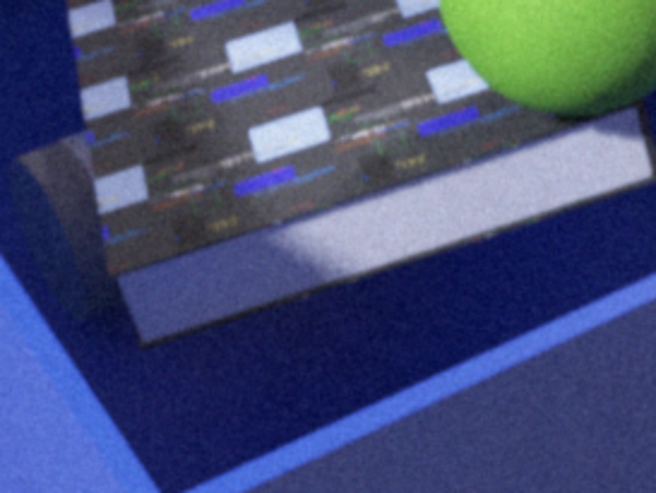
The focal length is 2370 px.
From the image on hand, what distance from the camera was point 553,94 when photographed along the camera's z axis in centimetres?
60.6

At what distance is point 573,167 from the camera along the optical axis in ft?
2.108

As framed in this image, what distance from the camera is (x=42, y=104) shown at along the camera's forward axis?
0.846 meters

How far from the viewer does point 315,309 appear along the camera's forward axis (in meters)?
0.775

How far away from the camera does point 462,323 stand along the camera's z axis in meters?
0.768

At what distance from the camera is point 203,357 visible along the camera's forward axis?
29.98 inches

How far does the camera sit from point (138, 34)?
2.427 feet

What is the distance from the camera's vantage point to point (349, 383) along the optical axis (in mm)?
752

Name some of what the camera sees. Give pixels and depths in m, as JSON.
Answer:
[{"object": "book", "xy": [306, 82], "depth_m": 0.688}]
